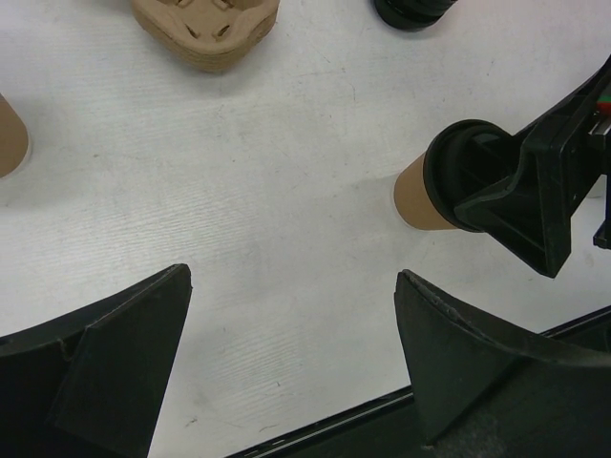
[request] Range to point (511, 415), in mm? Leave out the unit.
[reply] 64
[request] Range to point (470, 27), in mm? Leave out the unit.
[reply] 425
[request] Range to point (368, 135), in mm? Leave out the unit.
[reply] 376
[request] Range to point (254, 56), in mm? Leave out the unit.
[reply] 357
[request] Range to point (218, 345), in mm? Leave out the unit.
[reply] 316
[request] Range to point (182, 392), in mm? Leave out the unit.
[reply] 305
